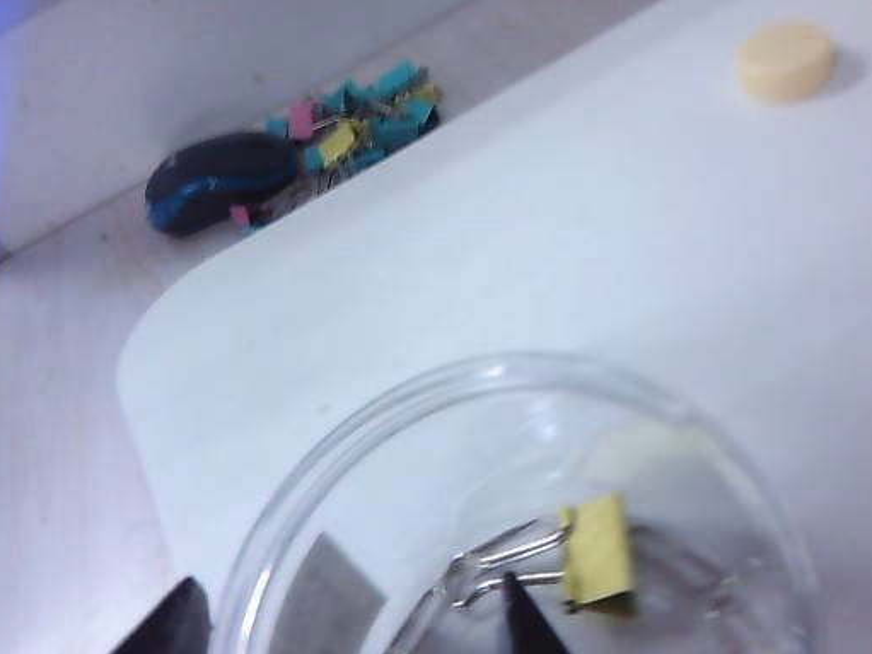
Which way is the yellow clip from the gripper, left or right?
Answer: right
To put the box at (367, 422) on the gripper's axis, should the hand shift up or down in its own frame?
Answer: down
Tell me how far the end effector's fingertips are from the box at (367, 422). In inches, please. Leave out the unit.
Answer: 2.7
